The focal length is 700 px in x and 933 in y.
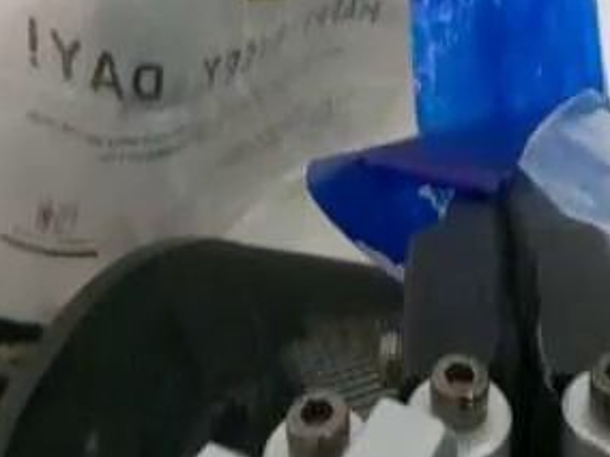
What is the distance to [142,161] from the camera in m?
0.311

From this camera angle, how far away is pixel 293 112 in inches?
16.32

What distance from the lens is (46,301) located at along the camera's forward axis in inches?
13.45

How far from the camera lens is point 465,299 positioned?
10.4 centimetres

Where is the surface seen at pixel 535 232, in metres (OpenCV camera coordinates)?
(0.039, 0.001, 0.113)

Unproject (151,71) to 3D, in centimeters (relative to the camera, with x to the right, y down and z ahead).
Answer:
(-5.7, -4.6, 28.2)

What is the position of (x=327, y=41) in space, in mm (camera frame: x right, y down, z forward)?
(14, -79, 393)

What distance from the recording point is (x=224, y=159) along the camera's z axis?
0.369m

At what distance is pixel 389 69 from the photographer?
443mm

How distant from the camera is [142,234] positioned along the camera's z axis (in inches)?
13.48

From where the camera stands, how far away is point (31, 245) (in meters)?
0.316

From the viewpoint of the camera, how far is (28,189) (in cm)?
30.0
